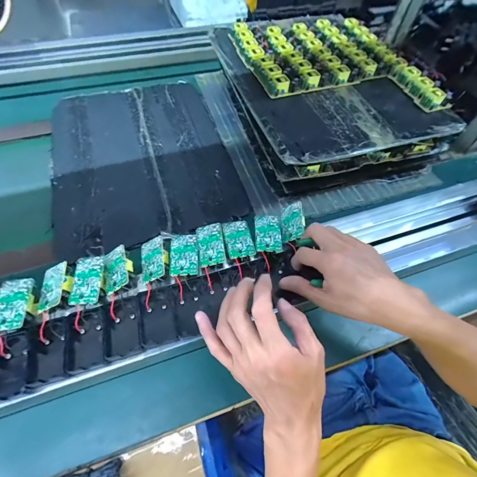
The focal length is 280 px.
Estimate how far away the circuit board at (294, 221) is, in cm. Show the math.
Opposite edges: (291, 204), (295, 240)
True size ≈ 5.6 cm
Size in pixels = √((295 - 291)² + (240 - 204)²) = 36 px
Distance from the camera = focal length · true size / size in pixels = 280 · 5.6 / 36 = 43.6 cm
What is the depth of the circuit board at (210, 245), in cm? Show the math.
Opposite edges: (208, 225), (213, 265)
True size ≈ 5.8 cm
Size in pixels = √((213 - 208)² + (265 - 225)²) = 40 px
Distance from the camera = focal length · true size / size in pixels = 280 · 5.8 / 40 = 40.6 cm
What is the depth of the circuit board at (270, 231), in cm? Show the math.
Opposite edges: (267, 215), (267, 252)
True size ≈ 5.5 cm
Size in pixels = 252 - 215 = 37 px
Distance from the camera = focal length · true size / size in pixels = 280 · 5.5 / 37 = 41.6 cm
